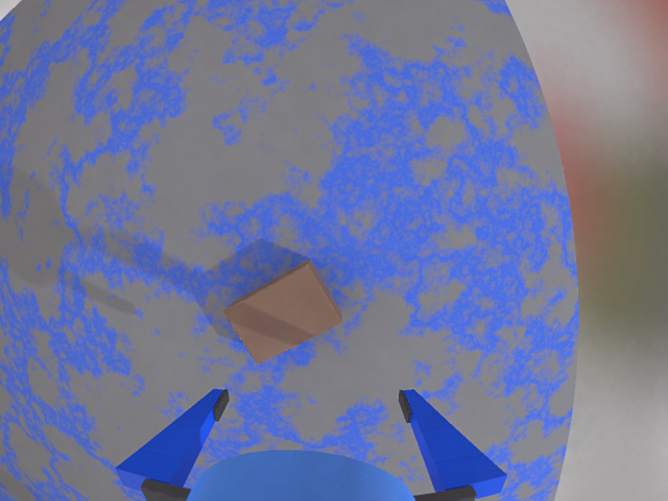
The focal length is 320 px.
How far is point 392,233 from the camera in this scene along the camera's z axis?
0.673 ft

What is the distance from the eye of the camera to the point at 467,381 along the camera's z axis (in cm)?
22.0

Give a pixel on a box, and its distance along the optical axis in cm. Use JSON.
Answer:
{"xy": [284, 312], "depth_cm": 18.9}

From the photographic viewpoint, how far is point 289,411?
0.729ft

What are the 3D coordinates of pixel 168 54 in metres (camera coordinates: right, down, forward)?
(-0.122, -0.145, 0.187)

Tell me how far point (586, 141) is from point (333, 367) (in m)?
1.21

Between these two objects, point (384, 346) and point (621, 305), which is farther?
point (621, 305)

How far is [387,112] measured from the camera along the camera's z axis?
0.639 feet

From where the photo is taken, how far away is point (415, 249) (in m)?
0.21

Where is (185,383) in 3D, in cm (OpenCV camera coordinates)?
(-11.6, 10.4, 21.9)

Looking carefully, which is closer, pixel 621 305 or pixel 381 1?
pixel 381 1

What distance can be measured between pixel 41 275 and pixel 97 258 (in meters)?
0.08

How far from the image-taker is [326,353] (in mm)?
216

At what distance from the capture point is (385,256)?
0.21 meters

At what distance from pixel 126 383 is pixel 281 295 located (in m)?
0.17

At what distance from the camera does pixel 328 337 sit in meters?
0.21

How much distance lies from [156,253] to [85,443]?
0.25m

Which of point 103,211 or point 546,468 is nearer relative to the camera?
point 103,211
